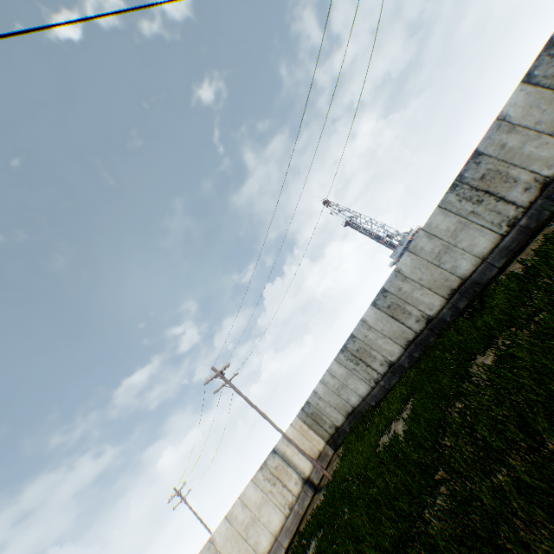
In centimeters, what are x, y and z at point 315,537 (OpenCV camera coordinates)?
(174, 1180, 1252)

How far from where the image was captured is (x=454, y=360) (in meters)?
10.3

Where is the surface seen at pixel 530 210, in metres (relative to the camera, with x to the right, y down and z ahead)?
(10.05, -2.63, 11.00)

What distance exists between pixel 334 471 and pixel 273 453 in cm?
518

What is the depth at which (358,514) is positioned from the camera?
8.74m

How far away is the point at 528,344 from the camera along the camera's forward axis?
5.96 metres

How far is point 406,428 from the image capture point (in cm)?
992

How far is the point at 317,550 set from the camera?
35.0 feet

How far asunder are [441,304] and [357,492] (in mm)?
9172

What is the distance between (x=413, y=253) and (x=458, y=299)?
303 cm

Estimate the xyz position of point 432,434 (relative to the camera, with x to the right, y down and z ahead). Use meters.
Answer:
(4.54, 4.59, 8.09)

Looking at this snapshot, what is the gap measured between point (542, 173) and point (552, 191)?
0.79 meters

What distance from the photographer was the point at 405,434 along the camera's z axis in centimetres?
969

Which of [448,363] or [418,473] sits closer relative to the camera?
[418,473]

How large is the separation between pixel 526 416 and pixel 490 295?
22.3 ft

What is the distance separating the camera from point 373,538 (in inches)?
261

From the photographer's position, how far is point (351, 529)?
8.86 metres

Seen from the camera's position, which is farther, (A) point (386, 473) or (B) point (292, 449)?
(B) point (292, 449)

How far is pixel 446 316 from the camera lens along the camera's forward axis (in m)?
13.8

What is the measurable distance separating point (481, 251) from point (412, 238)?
232 ft

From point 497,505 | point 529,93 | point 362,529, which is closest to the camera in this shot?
point 497,505

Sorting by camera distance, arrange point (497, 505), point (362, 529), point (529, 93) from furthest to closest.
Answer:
point (529, 93) → point (362, 529) → point (497, 505)

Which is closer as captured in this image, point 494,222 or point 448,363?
point 448,363
